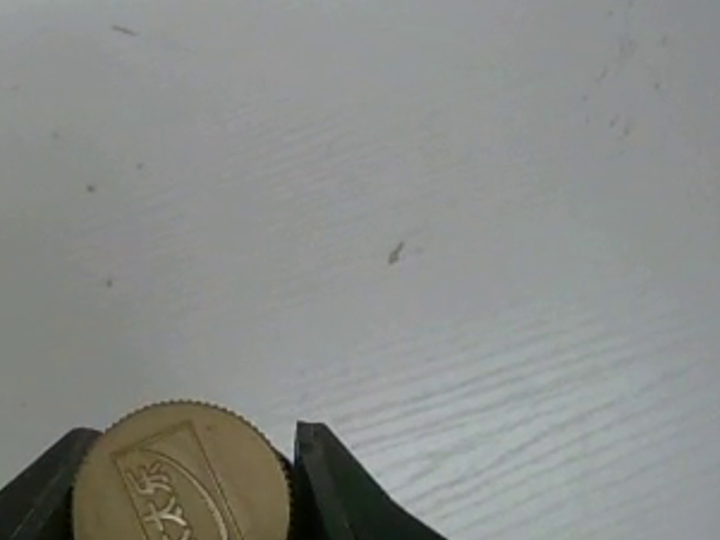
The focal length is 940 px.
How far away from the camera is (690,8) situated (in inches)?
12.89

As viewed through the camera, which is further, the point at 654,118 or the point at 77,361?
the point at 654,118

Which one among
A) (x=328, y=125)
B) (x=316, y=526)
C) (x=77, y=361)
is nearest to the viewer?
(x=316, y=526)

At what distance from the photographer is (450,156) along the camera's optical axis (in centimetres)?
30.2

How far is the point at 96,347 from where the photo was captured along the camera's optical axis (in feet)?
0.891

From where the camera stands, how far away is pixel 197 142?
0.977 ft

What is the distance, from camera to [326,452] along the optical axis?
0.127 metres

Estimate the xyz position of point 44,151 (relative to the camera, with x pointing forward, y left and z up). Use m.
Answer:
(0.293, 0.101, 0.038)

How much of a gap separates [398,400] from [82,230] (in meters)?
0.109

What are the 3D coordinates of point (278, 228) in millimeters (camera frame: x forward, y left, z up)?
(289, 25, 13)

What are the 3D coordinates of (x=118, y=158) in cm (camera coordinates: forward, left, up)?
(29.4, 7.7, 3.5)

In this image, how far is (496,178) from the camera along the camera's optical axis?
0.300 m

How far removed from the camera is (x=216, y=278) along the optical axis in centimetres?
28.2

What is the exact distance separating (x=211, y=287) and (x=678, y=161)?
0.488 ft

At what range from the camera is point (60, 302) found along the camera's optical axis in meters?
0.276

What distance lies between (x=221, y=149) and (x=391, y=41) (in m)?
0.067

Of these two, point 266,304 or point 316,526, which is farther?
point 266,304

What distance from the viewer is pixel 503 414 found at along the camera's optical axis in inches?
10.77

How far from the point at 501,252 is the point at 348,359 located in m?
0.057

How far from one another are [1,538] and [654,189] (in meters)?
0.251

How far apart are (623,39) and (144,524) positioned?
26.6 centimetres

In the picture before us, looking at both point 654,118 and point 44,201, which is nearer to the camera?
point 44,201

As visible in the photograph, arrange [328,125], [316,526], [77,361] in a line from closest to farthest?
[316,526], [77,361], [328,125]
